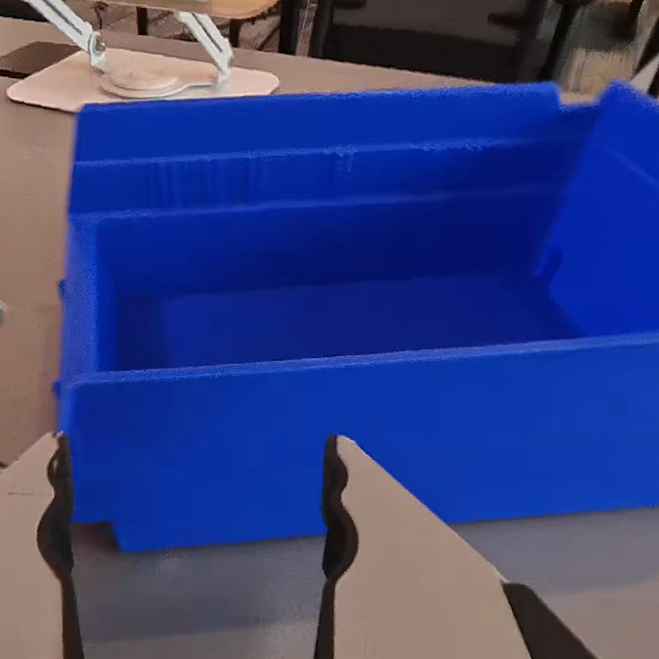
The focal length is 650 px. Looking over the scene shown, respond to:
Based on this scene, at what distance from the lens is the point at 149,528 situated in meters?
0.23

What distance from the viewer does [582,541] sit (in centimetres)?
28.2

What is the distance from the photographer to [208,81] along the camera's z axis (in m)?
0.68

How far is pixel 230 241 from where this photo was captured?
0.39 m

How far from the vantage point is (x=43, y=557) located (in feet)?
0.28
